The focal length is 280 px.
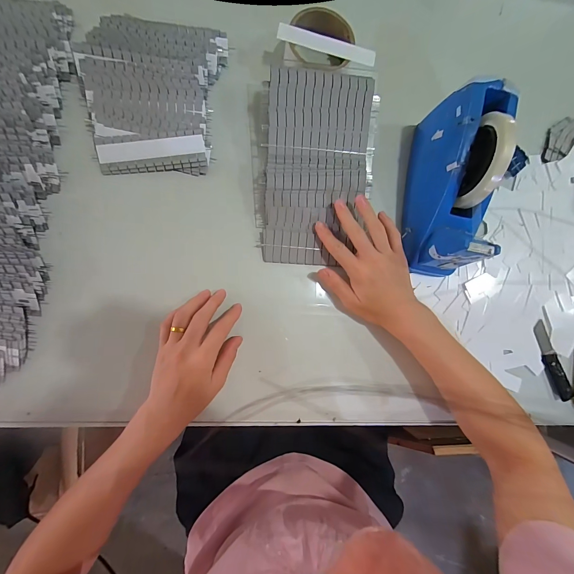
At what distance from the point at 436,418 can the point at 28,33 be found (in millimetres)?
687

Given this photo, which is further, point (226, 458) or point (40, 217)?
point (226, 458)

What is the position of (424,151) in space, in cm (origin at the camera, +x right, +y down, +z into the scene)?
(18.2, -17.9, 37.5)

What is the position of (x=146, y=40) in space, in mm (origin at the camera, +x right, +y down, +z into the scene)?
(-171, -300, 346)

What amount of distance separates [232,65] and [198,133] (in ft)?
0.375

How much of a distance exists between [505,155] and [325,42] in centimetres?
25.3

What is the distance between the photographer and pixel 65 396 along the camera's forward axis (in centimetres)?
33.5

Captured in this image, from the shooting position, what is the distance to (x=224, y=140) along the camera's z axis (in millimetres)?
367

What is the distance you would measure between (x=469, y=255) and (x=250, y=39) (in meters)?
0.408

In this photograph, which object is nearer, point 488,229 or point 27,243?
point 27,243

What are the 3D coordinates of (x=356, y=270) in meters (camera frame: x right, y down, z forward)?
(0.084, -0.020, 0.345)

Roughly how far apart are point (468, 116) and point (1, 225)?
51.9 centimetres

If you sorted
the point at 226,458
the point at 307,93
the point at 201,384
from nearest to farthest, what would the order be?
the point at 201,384 → the point at 307,93 → the point at 226,458

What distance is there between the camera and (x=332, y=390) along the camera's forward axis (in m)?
0.373

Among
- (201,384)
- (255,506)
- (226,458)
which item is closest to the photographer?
(201,384)

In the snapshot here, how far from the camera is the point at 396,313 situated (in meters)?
0.338

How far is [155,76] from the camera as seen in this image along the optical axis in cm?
34.0

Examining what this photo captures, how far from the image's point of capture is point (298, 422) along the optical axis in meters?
0.363

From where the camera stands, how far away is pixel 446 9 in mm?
432

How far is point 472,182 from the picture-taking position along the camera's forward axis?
0.318 metres

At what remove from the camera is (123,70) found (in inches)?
13.17

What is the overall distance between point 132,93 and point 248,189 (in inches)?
6.85
